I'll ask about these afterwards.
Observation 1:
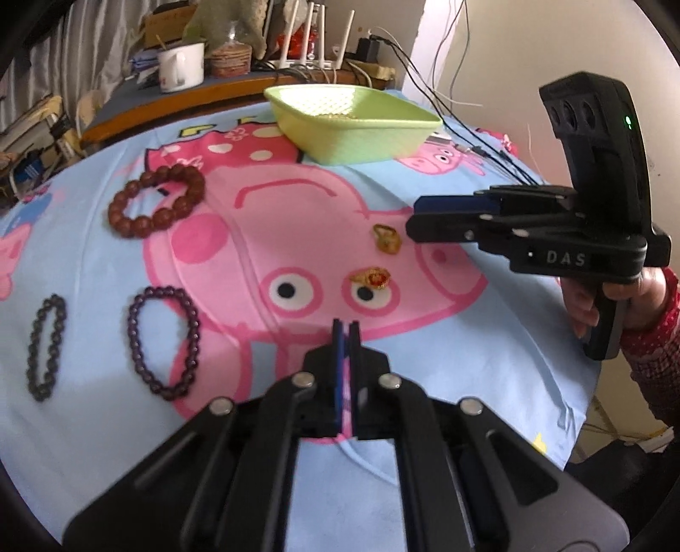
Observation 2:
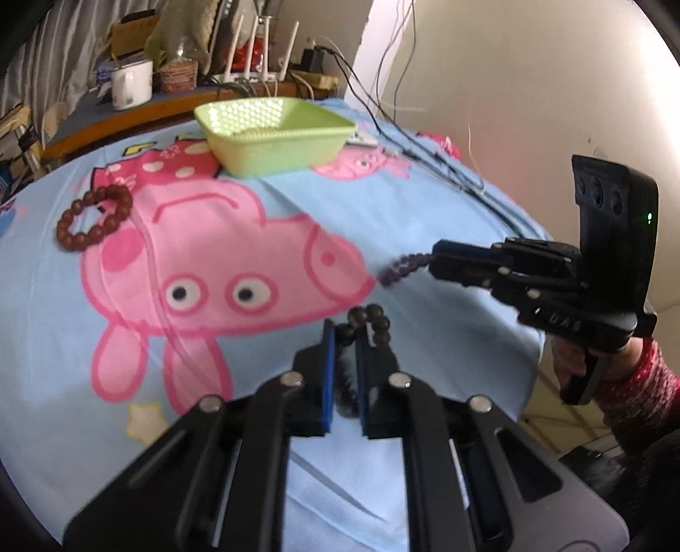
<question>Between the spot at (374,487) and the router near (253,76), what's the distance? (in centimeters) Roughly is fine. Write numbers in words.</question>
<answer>seventy centimetres</answer>
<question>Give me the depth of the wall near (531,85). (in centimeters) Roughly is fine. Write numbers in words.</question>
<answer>thirty-five centimetres</answer>
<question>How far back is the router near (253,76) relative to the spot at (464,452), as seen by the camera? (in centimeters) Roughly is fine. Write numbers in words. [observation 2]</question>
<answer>forty centimetres</answer>
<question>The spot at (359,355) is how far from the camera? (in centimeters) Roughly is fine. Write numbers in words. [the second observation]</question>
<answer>nine centimetres</answer>
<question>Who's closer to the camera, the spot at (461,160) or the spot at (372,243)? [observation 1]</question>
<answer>the spot at (372,243)</answer>
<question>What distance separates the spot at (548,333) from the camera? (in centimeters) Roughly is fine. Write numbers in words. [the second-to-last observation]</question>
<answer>fifteen centimetres</answer>
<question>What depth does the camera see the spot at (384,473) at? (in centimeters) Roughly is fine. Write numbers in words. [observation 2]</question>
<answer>ten centimetres</answer>
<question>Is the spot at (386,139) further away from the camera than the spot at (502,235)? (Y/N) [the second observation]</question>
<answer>Y</answer>
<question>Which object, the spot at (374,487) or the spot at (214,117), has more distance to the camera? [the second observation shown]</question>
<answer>the spot at (214,117)</answer>
